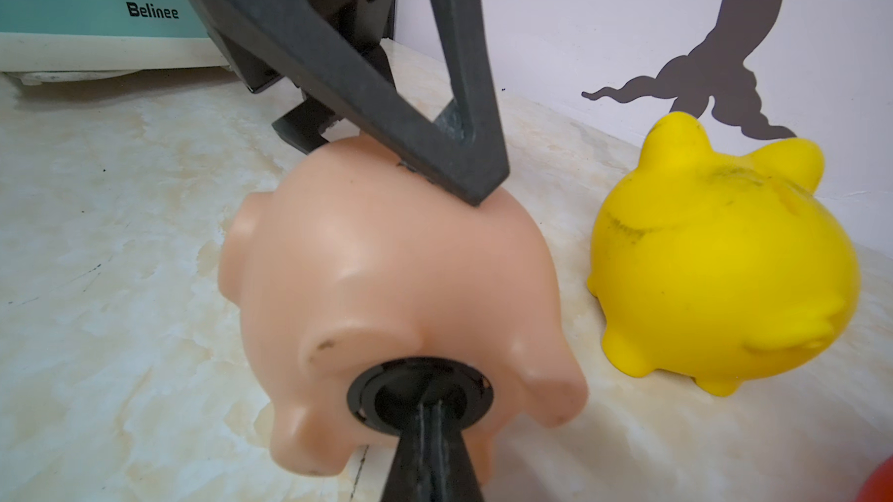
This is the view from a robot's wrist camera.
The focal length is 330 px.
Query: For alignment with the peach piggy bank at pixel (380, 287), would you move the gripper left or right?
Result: Left.
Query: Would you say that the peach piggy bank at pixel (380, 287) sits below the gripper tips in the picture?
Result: No.
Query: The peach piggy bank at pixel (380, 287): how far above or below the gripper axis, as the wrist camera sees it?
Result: Up 43 mm.
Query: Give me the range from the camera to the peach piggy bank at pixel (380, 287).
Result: 78 mm.
